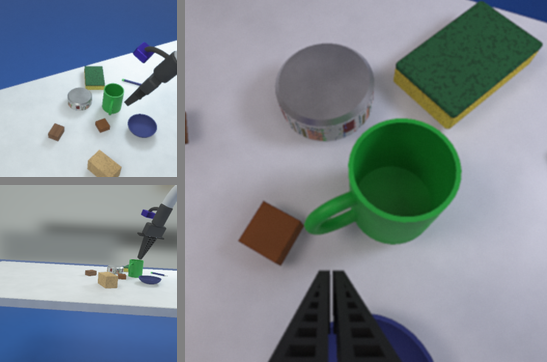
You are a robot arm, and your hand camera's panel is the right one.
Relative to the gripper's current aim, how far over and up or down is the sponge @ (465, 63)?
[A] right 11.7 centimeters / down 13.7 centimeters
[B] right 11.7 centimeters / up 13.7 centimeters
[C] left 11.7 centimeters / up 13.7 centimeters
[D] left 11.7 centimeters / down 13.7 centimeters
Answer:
B
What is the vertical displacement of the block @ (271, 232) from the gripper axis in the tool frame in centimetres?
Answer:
Up 0.2 centimeters
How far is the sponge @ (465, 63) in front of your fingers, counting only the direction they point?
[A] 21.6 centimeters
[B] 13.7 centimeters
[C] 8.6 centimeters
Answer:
B
